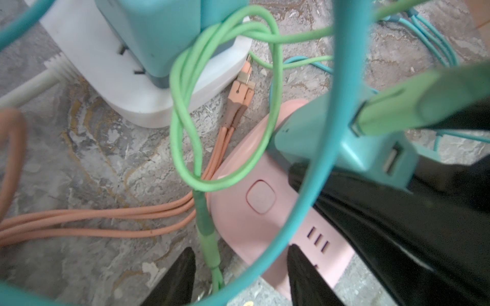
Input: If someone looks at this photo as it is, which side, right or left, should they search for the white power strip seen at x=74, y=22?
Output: Left.
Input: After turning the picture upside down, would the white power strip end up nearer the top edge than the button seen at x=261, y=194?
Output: No.
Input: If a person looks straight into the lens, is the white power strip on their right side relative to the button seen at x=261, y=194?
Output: Yes.
